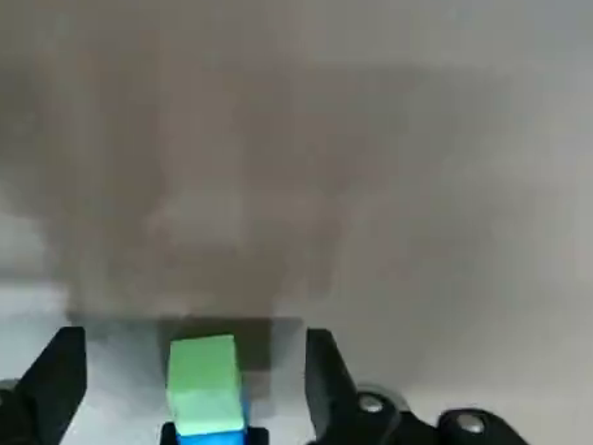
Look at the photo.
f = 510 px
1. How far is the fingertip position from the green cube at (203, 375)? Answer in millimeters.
26 millimetres
